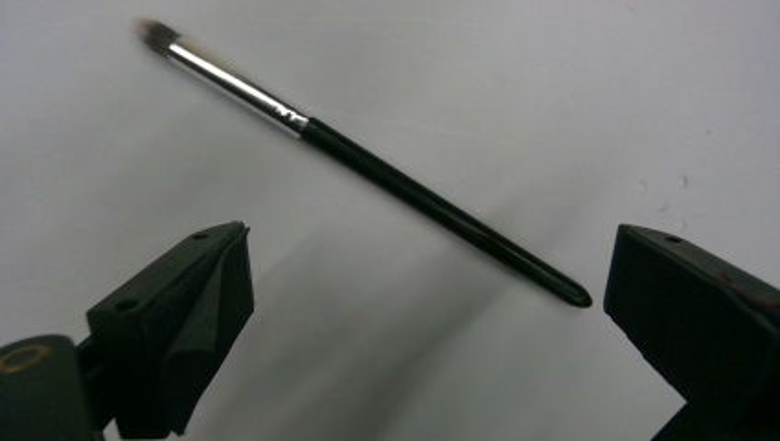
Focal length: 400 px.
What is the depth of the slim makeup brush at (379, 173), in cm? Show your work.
Actual span ≈ 15.9 cm
Opposite edges: (143, 27), (590, 305)
Span in the image = √((590 − 143)² + (305 − 27)²) = 526 px
Distance = focal length × actual span ÷ span in the image = 400 × 15.9 ÷ 526 = 12.1 cm
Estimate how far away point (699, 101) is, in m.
0.133
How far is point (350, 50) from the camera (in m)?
0.118
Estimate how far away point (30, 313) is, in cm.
11.1
